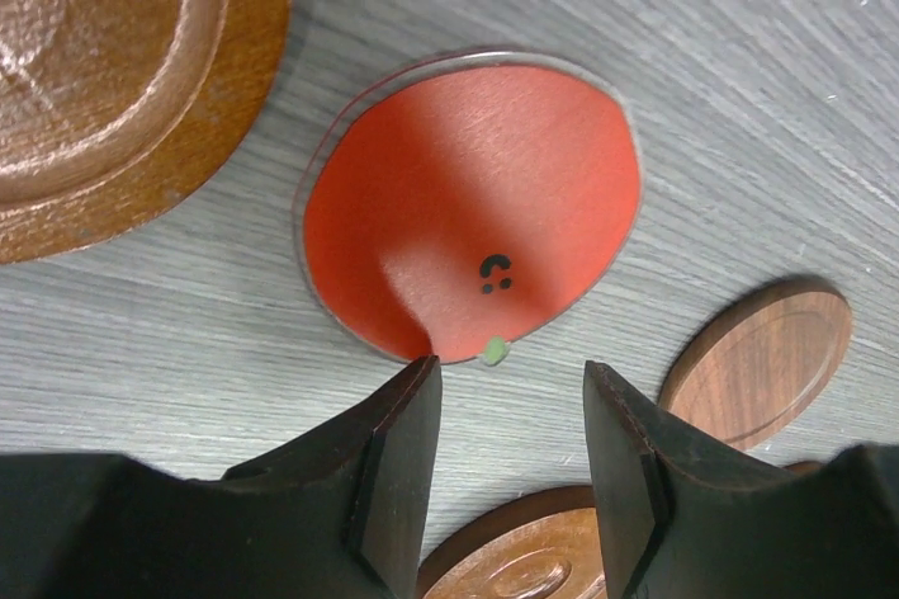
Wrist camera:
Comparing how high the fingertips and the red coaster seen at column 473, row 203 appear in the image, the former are lower.
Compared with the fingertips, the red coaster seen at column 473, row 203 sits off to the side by 0.8 cm left.
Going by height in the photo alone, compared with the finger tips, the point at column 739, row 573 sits lower.
